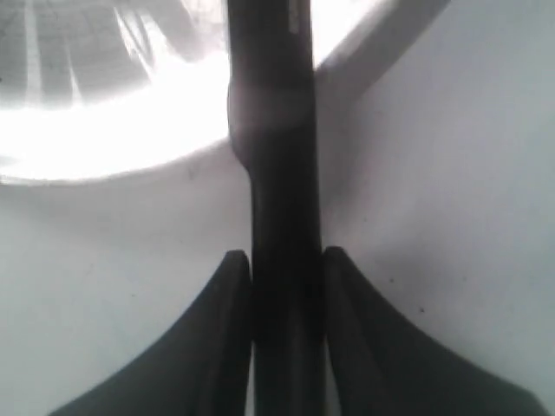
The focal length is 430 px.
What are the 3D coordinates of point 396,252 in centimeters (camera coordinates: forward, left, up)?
(12.9, -3.6, -1.9)

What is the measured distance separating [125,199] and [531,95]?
125 millimetres

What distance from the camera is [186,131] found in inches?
5.28

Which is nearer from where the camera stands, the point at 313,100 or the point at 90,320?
the point at 313,100

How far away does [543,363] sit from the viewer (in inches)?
4.97

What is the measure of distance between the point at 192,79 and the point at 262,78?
32mm

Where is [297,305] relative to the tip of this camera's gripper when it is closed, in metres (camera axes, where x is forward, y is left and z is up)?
(-0.007, -0.004, 0.003)

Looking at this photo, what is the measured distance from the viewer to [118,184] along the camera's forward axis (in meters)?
0.14

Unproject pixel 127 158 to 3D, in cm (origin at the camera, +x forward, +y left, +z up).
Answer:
(14.0, 4.8, 1.0)

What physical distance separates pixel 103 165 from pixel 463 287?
119mm

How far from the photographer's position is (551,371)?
0.13 metres

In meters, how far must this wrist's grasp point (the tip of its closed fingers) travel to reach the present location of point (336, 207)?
0.03

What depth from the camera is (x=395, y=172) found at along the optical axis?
0.12 metres

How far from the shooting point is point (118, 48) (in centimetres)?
13.3

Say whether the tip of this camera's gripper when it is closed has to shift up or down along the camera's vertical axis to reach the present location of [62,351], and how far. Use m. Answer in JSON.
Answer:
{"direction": "down", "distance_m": 0.027}

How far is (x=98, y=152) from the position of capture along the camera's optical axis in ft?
0.47

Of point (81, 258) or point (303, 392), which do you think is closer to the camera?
point (303, 392)

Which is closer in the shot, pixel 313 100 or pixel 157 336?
pixel 313 100

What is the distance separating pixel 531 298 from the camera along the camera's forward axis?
12.4cm

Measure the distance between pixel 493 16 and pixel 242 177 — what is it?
0.269 ft

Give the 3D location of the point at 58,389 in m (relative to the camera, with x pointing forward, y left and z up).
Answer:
(0.164, 0.083, -0.076)

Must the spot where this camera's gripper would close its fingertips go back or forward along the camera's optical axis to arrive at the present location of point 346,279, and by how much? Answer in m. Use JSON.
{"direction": "back", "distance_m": 0.022}

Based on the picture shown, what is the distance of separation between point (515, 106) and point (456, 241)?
0.04 meters

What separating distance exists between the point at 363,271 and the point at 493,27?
0.08 m

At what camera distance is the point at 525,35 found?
0.11m
